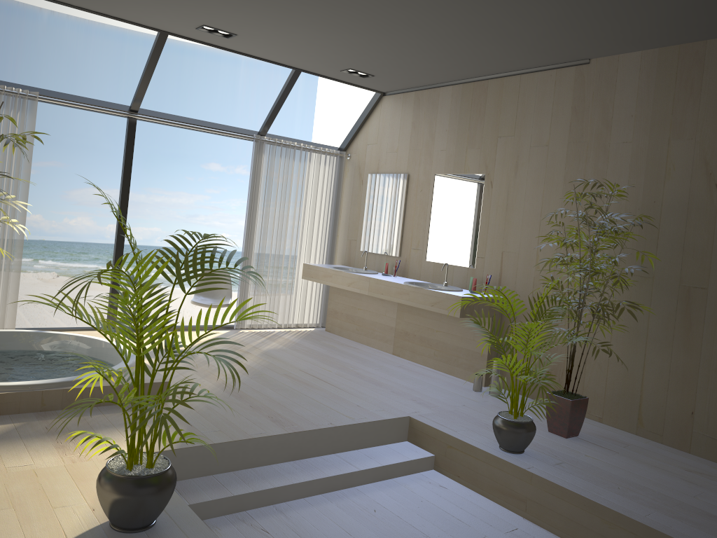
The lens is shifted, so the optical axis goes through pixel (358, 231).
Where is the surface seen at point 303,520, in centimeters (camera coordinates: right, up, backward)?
(-28, -147, -317)

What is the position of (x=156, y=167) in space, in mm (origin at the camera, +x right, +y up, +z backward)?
(-5213, 1669, -15995)

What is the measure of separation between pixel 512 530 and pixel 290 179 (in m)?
4.47

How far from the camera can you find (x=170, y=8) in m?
4.73

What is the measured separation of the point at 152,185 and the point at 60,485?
14062 millimetres

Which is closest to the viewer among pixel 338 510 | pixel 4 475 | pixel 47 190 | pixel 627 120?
pixel 4 475

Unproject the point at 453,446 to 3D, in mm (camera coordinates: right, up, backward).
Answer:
(598, -1353, -3905)

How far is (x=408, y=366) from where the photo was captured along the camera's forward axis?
581 centimetres

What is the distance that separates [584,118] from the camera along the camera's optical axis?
4.88 meters

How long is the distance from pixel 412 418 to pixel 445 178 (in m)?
2.60

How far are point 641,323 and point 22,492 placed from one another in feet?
12.7

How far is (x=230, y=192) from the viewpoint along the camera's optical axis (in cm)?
1676

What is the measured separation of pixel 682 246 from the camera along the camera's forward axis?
13.8 ft

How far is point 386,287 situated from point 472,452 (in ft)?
7.31

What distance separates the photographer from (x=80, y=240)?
15.3m

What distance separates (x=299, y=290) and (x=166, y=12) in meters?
3.34

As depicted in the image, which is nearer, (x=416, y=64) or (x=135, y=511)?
(x=135, y=511)

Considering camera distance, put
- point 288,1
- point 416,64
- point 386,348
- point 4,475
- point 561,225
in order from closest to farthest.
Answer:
1. point 4,475
2. point 288,1
3. point 561,225
4. point 416,64
5. point 386,348

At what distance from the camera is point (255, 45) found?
18.1ft

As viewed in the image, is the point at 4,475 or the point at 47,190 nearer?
the point at 4,475

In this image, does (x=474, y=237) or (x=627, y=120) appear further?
(x=474, y=237)

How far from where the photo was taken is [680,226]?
4232 mm

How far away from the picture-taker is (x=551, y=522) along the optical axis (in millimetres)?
3319
